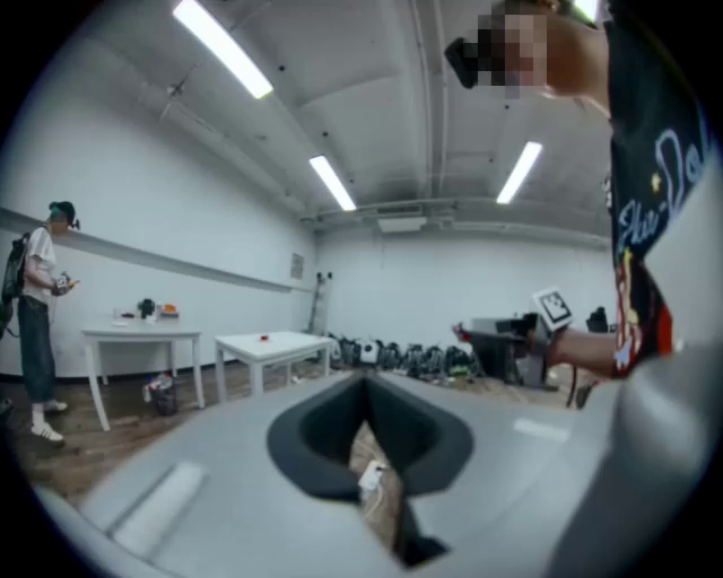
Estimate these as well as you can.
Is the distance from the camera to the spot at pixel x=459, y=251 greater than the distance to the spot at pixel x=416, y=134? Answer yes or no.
Yes
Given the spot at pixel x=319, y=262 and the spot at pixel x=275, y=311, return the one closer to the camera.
spot at pixel x=275, y=311
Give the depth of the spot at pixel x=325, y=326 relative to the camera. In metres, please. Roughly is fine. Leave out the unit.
4.1
